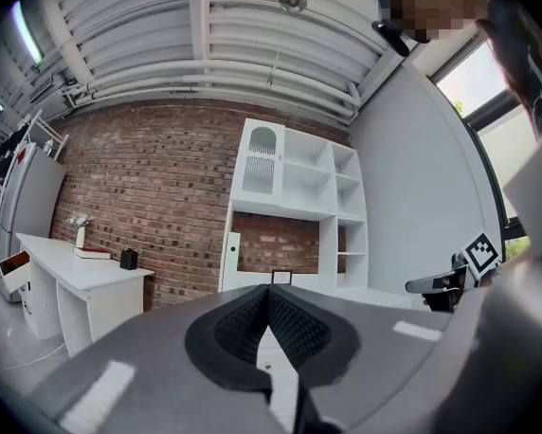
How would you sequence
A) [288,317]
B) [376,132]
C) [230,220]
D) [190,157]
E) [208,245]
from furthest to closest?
1. [376,132]
2. [190,157]
3. [208,245]
4. [230,220]
5. [288,317]

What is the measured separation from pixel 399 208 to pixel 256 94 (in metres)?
1.815

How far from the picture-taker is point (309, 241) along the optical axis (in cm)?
118.4

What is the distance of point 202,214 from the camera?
1.037m

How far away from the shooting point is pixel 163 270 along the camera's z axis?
88.3 cm

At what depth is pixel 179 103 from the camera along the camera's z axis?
47.24 inches

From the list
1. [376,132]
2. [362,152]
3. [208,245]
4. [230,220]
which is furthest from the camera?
[362,152]

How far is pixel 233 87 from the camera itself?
3.927 feet

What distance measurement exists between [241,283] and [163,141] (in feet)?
4.719

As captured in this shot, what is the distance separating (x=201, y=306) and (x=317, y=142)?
1.318m

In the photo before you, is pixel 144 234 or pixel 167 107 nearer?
pixel 144 234

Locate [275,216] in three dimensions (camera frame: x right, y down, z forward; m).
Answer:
(0.034, -0.004, 1.162)

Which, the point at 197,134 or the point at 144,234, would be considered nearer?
the point at 144,234

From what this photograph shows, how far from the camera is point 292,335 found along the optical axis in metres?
0.074

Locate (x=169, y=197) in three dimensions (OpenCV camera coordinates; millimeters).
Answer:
(-815, -154, 999)

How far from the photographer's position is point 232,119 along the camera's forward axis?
128.7 centimetres

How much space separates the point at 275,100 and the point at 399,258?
1.994 metres

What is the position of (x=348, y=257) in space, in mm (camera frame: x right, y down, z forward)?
(651, 342, 1097)

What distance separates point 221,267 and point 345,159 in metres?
1.406

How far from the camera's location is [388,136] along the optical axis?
1134 mm

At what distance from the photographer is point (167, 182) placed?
101.8 centimetres

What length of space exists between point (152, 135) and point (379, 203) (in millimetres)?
2377

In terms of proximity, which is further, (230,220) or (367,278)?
(367,278)
